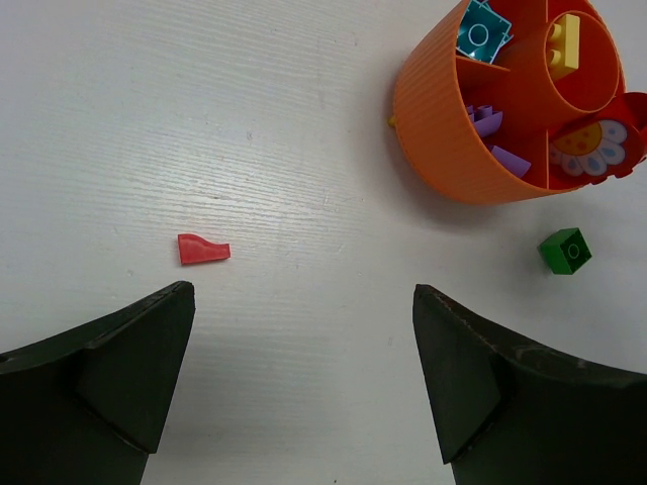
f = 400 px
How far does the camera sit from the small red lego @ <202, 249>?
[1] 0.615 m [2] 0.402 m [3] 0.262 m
3
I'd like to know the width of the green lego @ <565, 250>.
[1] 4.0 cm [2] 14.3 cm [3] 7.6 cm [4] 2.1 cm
1
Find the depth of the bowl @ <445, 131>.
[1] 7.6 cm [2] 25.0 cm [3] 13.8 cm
2
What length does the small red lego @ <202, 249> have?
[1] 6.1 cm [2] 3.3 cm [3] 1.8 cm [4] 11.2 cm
2
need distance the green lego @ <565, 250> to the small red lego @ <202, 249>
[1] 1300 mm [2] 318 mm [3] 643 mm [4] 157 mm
2
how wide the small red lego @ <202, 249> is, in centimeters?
1.7 cm.
